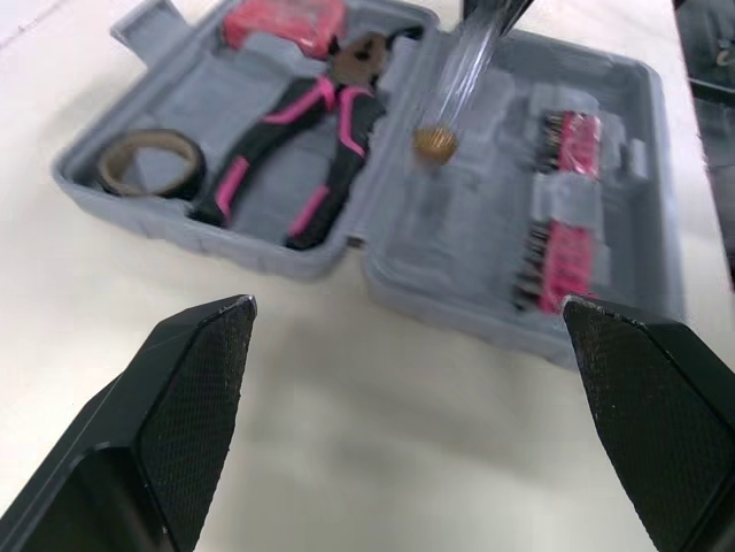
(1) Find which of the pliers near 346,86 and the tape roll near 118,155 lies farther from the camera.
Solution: pliers
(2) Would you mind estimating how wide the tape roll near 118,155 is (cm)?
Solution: 4.2
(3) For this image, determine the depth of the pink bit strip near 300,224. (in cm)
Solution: 17.5
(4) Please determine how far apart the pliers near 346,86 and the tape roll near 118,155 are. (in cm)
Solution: 11.0
